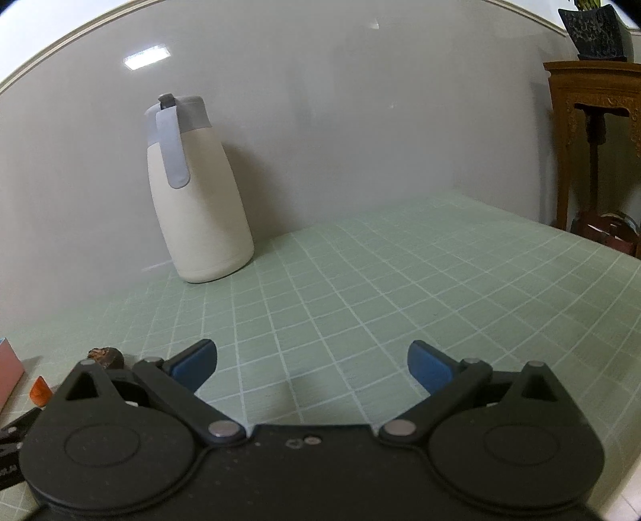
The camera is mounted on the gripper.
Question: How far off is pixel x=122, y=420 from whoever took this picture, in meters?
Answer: Estimated at 0.052 meters.

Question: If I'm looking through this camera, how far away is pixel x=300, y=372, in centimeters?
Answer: Somewhere near 21.7 centimeters.

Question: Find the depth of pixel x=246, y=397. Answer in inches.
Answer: About 8.0 inches from the camera.

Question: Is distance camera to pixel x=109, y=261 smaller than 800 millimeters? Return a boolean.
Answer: True

